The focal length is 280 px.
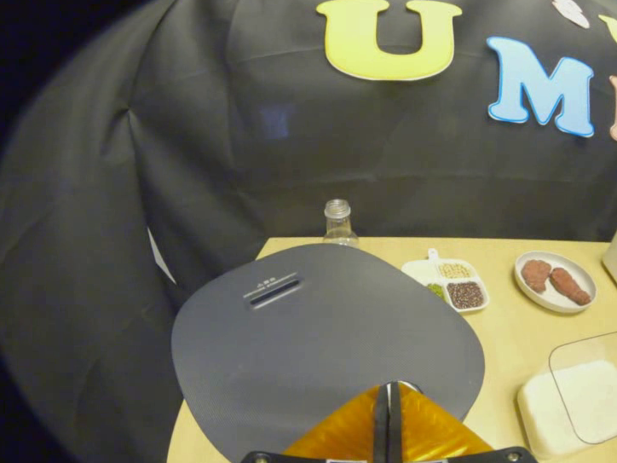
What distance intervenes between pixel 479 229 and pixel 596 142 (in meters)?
0.536

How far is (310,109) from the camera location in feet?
1.917

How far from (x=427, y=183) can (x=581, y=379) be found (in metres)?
0.602

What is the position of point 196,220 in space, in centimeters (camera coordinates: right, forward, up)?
(-33.5, 76.0, 4.5)

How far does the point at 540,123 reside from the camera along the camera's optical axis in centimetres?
47.2

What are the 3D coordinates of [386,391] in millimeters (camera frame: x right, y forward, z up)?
(36, 116, -96)

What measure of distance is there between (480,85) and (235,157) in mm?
634

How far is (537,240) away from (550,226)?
0.070 metres

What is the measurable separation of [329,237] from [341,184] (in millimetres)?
241

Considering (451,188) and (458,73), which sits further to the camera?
(451,188)

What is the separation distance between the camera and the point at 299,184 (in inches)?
26.87

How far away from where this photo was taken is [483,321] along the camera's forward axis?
1.278ft

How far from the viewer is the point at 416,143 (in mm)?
589

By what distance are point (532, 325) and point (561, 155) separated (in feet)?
1.868

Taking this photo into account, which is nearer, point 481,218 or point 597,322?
point 597,322

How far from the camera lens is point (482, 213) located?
25.40 inches

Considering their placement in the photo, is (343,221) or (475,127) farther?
(475,127)

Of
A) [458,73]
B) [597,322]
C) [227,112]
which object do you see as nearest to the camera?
[597,322]

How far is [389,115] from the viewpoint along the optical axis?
0.566m

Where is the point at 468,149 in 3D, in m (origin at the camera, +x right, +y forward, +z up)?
(0.377, 0.569, 0.248)

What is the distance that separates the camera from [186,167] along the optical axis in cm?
68.6

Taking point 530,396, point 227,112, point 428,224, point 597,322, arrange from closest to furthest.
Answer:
point 530,396 → point 597,322 → point 227,112 → point 428,224

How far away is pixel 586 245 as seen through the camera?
0.513 meters
